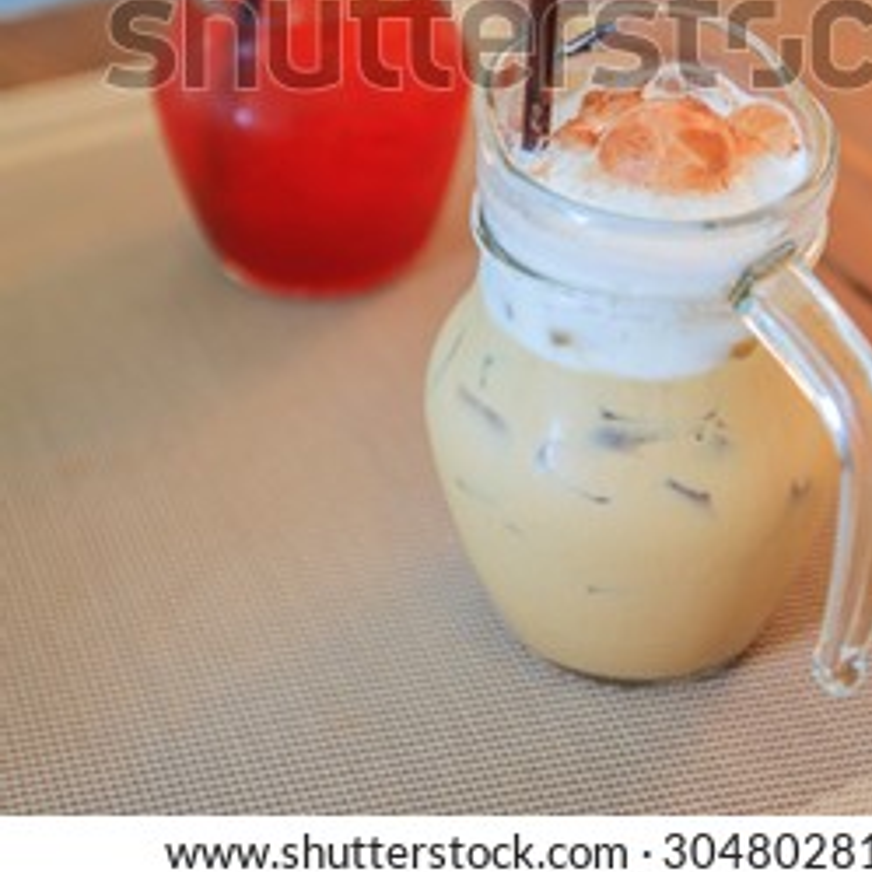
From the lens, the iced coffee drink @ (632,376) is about 0.498 metres away.
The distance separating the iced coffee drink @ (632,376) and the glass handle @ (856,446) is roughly 0.053 metres.
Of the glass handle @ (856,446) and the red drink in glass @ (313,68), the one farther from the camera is the red drink in glass.
